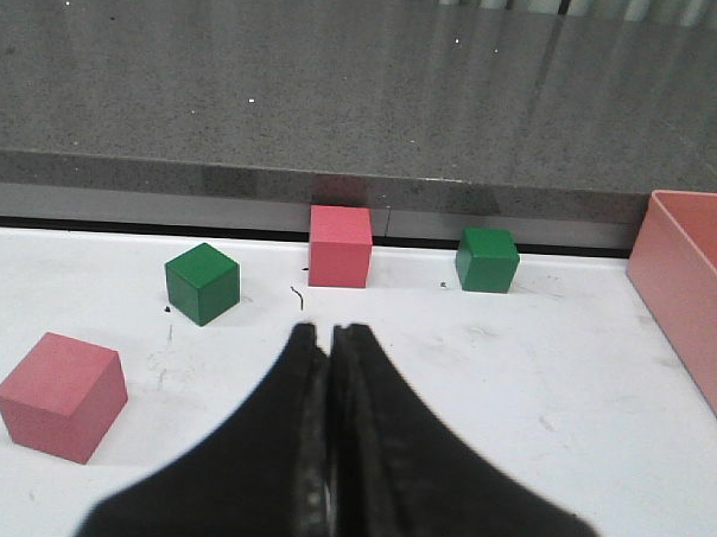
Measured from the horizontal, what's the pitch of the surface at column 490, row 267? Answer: ~88°
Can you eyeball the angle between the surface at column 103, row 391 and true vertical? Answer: ~2°
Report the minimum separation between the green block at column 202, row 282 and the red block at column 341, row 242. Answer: ~7.0 cm
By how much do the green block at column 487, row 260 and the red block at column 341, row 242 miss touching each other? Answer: ~9.8 cm
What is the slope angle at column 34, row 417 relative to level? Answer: ~89°
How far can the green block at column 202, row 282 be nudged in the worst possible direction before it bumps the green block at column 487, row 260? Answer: ~22.6 cm
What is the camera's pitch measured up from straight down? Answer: ~49°
